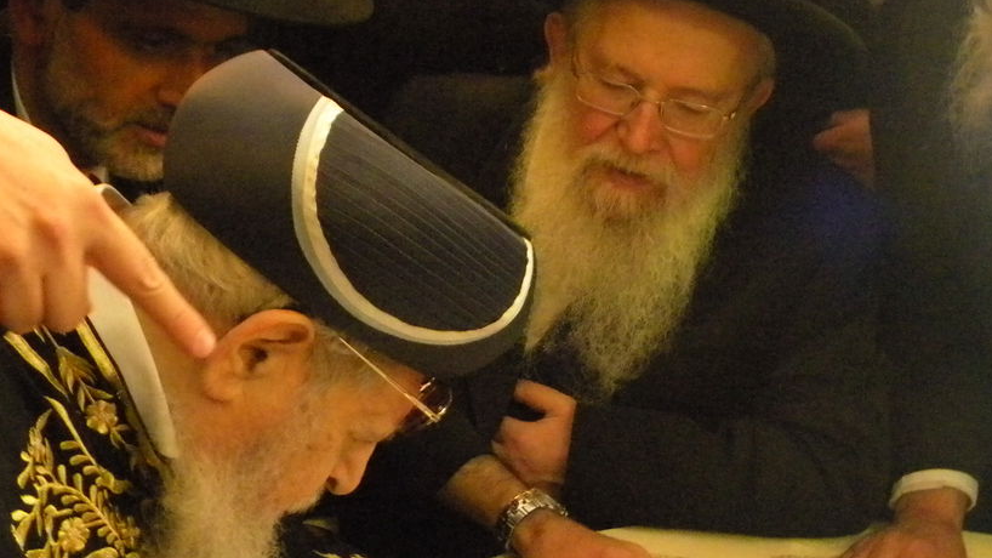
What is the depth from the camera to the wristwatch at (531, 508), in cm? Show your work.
Opposite edges: (497, 537), (557, 500)
Actual size parallel to the image plane ~ 5.8 cm
Size in the image = sqrt((557 - 497)**2 + (537 - 500)**2) = 70 px
Focal length ~ 1370 px
Distance from the camera = focal length * actual size / size in the image = 1370 * 5.8 / 70 = 113.5 cm
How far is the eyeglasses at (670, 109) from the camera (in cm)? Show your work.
Opposite edges: (568, 69), (734, 119)
Actual size parallel to the image plane ~ 14.6 cm
Size in the image = sqrt((734 - 568)**2 + (119 - 69)**2) = 173 px
Distance from the camera = focal length * actual size / size in the image = 1370 * 14.6 / 173 = 115.6 cm
